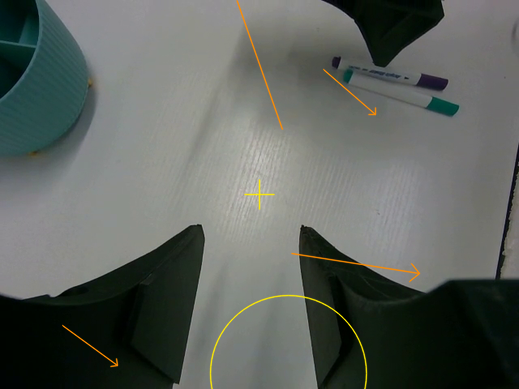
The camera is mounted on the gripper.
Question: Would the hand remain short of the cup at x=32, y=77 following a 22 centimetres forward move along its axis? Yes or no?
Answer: no

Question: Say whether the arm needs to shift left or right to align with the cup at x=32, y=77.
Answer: left

